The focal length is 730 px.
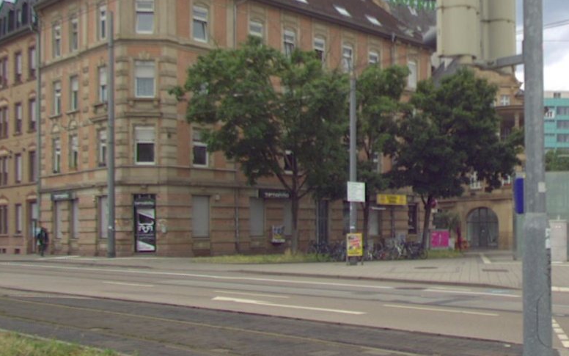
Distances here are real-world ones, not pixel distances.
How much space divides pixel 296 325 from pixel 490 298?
6046 mm

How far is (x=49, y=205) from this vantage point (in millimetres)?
49017

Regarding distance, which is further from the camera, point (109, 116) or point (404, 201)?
point (404, 201)

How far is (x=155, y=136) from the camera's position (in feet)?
138

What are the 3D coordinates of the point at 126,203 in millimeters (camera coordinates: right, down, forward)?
(-8307, 1405, 41934)

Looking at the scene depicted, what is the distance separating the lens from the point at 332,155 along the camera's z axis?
4127 centimetres

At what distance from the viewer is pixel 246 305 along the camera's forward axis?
15.0m

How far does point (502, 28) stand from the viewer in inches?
165

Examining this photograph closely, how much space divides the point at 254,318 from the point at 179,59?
3204 cm

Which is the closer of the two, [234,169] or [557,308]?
[557,308]

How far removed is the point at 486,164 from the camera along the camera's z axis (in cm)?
4652

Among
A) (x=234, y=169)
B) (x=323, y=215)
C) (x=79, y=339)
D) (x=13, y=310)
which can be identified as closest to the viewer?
(x=79, y=339)

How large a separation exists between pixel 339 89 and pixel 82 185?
17.6m

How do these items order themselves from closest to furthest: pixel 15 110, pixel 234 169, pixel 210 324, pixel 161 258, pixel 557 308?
pixel 210 324 < pixel 557 308 < pixel 161 258 < pixel 234 169 < pixel 15 110

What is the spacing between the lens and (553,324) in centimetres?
1058

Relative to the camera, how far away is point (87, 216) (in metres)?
44.6

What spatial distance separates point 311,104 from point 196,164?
14954mm

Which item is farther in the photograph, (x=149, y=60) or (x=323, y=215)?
(x=323, y=215)

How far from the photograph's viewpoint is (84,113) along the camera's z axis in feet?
148

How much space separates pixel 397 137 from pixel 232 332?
37752 millimetres

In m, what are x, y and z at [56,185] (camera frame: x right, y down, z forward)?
(-13.51, 0.53, 48.03)

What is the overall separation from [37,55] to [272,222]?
60.3ft

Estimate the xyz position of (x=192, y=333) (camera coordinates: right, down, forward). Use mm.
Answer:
(-1274, 2182, 10860)
